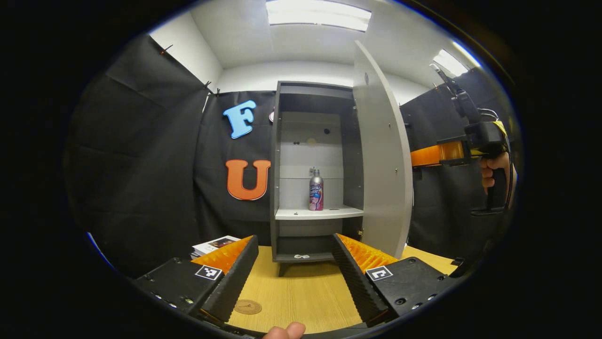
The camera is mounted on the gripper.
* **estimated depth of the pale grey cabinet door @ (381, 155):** 40 cm
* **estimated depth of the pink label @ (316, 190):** 63 cm
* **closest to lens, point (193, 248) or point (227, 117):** point (193, 248)
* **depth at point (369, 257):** 9 cm
